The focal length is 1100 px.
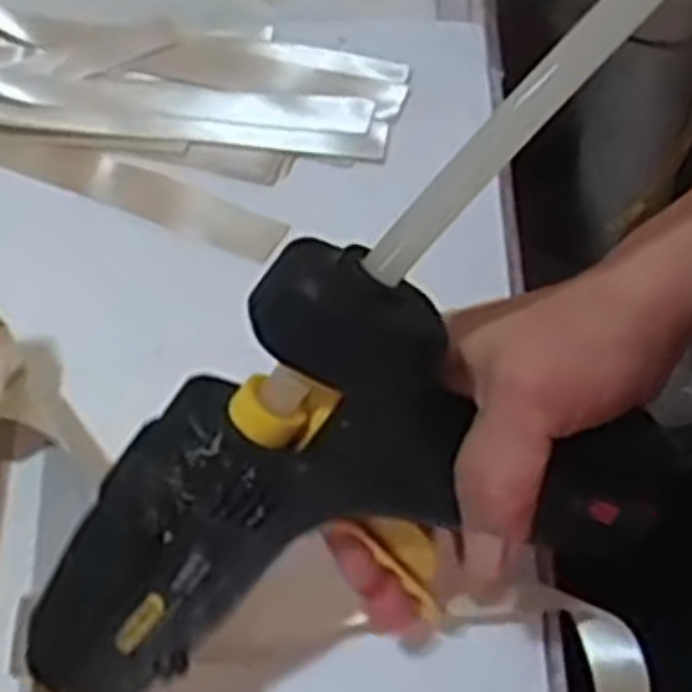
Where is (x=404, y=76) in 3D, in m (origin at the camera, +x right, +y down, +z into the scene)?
(0.029, -0.135, 0.538)

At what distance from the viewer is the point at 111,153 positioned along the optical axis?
0.52 m

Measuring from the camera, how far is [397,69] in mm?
539

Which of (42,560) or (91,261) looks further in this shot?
(91,261)

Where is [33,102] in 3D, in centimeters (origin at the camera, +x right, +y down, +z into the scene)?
(-15.2, -11.9, 53.5)

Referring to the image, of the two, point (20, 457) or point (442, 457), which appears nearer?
point (442, 457)

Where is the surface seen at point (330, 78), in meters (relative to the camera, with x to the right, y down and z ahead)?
(-0.008, -0.133, 0.536)

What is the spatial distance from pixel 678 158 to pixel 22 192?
77.7 cm

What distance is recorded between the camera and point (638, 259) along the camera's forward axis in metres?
0.33

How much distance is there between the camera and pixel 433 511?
12.71 inches

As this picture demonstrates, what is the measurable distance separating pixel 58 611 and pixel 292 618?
0.305 ft

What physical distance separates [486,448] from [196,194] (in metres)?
0.24

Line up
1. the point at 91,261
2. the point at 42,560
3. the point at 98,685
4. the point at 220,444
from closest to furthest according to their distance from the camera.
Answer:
the point at 220,444 → the point at 98,685 → the point at 42,560 → the point at 91,261

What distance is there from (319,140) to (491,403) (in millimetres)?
243

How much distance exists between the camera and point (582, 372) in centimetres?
30.4

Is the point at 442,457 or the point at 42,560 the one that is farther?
the point at 42,560

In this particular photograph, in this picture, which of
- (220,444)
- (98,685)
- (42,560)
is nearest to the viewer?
(220,444)

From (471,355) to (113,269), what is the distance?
22.9cm

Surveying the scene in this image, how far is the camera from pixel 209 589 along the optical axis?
0.32 m

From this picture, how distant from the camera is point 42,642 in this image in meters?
0.33

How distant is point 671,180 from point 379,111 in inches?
27.18

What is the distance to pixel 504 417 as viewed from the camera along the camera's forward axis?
11.84 inches

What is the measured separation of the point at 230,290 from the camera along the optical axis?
0.47m
